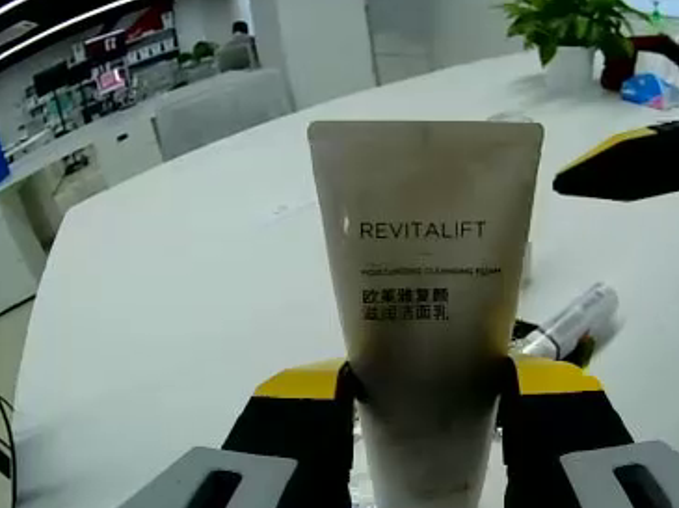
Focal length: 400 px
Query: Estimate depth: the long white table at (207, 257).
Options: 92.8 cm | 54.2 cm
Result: 54.2 cm
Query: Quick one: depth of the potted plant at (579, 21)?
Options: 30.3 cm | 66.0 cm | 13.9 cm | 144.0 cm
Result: 66.0 cm
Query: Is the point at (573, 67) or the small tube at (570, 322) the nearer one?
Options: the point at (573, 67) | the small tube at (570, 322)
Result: the small tube at (570, 322)
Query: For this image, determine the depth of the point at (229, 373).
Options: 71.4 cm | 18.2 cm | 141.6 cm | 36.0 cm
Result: 36.0 cm
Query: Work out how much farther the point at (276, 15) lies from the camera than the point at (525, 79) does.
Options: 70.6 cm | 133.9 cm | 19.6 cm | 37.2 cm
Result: 133.9 cm
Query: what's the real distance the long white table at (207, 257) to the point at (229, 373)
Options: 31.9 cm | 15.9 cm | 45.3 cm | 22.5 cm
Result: 22.5 cm
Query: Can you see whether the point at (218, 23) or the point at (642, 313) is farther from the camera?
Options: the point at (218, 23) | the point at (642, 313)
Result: the point at (218, 23)
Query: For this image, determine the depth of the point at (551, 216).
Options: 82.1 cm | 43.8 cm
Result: 43.8 cm
